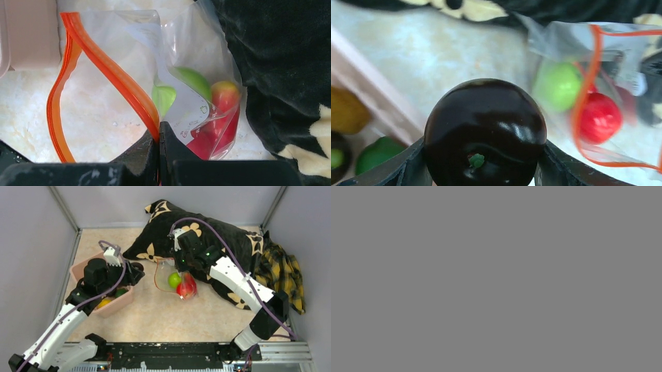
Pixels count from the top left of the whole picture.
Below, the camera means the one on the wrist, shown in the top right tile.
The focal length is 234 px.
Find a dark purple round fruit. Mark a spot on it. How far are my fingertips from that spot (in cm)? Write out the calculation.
Where the fingertips would meet: at (484, 140), depth: about 14.9 cm
Dark purple round fruit: at (485, 139), depth: about 10.5 cm
Forward = object depth - fingertip depth = 10.5 - 14.9 = -4.4 cm
Right of the fingertips: about 0.0 cm
Down from the fingertips: about -0.6 cm
Total distance = sqrt(forward^2 + right^2 + down^2) = sqrt((-4.4)^2 + 0.0^2 + (-0.6)^2) = 4.4 cm
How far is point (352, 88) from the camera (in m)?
0.283
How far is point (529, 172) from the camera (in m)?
0.116
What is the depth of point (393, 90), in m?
0.206
